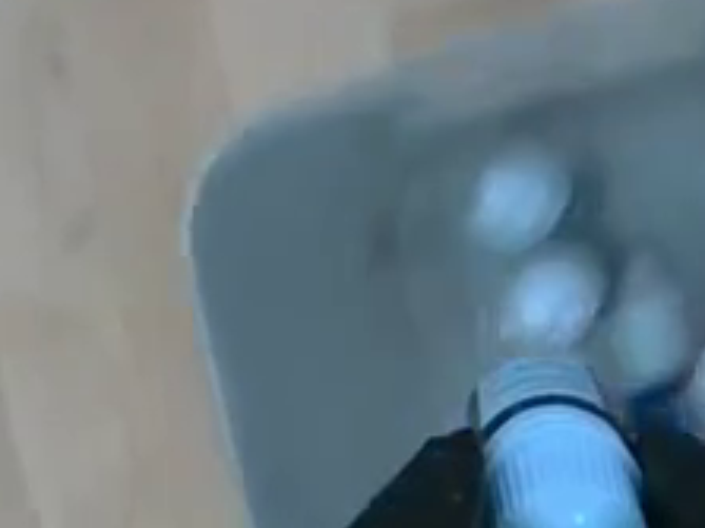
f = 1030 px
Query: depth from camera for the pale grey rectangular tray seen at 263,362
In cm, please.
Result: Approx. 27.3 cm.
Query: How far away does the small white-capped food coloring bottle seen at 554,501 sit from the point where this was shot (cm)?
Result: Approx. 8.7 cm.
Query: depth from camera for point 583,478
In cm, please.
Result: Approx. 8.9 cm.
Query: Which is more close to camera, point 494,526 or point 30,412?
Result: Point 494,526.
